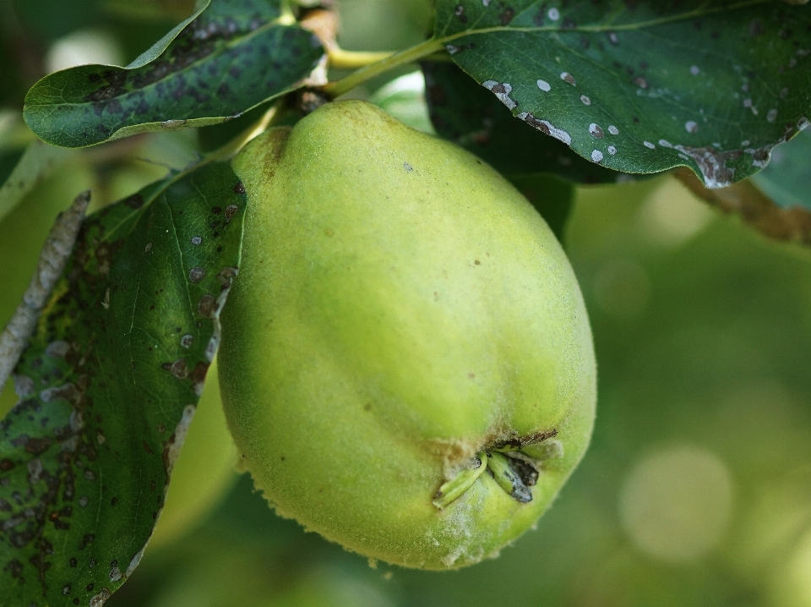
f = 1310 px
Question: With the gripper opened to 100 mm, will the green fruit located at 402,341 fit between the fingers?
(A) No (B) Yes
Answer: (B) Yes

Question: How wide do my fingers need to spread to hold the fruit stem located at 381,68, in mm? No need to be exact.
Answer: 3 mm

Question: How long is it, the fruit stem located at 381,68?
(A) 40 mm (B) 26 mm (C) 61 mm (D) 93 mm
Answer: (B) 26 mm

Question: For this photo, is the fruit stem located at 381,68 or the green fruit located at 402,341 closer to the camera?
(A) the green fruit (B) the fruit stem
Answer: (A) the green fruit

